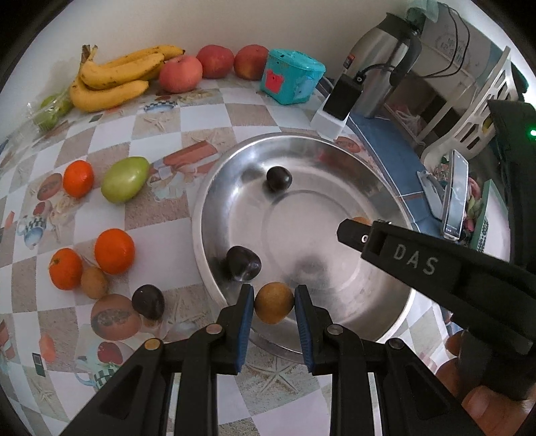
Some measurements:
Left or right: which way does the green apple seen at <123, 180> travel to reach the small tan round fruit seen at <274, 300> in this shot?
Right
To be placed on the bowl seen at <289, 227>, does the teal box seen at <291, 76> have to go down or up in the frame?
Down
Assuming the bowl seen at <289, 227> stays put, should the small tan round fruit seen at <274, 300> be carried down or up in the picture to reach it?
Up
If a person carried the small tan round fruit seen at <274, 300> to the bowl seen at <289, 227>, would they be moving it farther from the camera or closer to the camera?
Farther
